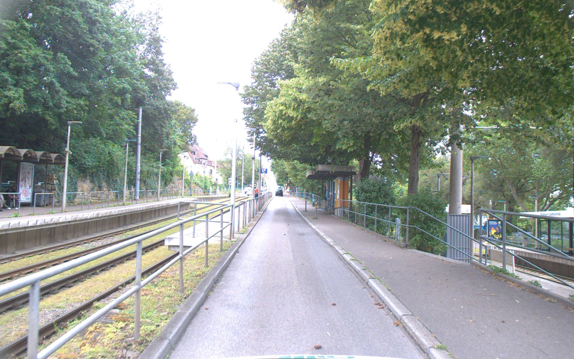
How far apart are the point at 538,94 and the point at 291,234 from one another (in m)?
10.00

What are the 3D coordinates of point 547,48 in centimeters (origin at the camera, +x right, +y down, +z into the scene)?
(423, -201, 799)

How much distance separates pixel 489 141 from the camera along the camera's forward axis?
16296 millimetres

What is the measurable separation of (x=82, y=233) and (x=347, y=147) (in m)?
13.4

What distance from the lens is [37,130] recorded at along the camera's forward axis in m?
25.5

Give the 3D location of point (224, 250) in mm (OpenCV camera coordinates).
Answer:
(-1472, 1538, 10594)

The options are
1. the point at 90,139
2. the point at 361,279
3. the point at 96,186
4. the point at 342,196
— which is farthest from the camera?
the point at 90,139

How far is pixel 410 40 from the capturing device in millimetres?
5433

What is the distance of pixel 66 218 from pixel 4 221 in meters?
2.97

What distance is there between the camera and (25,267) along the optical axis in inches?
544

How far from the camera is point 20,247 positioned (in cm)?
1806

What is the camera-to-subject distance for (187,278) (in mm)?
7129

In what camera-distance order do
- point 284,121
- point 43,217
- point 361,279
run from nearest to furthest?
1. point 361,279
2. point 43,217
3. point 284,121

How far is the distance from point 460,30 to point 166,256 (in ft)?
47.5

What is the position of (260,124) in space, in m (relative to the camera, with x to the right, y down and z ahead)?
(-1.88, -3.00, 29.12)

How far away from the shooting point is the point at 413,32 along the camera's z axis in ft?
17.0

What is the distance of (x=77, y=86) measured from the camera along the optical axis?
2676 cm

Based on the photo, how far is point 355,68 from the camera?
10.1 metres

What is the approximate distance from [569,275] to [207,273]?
95.0 ft

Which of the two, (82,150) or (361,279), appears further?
(82,150)

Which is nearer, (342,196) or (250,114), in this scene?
(342,196)

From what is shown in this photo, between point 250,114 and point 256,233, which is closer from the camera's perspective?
point 256,233

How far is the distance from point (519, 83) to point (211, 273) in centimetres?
592
